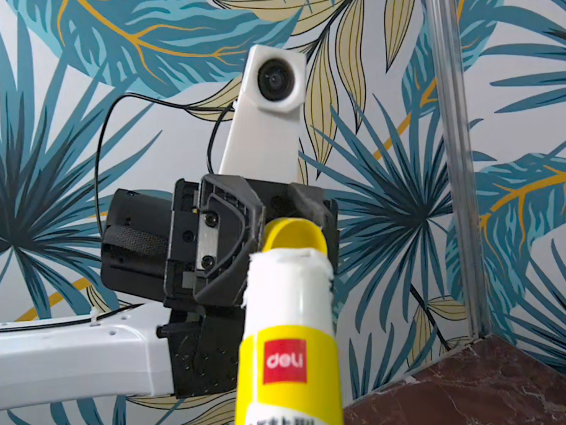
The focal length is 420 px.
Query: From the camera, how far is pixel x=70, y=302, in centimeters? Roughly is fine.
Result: 65 cm.
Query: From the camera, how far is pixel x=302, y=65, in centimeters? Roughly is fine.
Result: 24 cm.
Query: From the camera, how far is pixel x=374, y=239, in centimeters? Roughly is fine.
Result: 80 cm.
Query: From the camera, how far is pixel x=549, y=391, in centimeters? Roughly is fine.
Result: 68 cm.
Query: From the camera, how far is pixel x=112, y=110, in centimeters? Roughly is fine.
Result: 62 cm.
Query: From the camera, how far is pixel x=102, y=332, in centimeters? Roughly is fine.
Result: 31 cm.
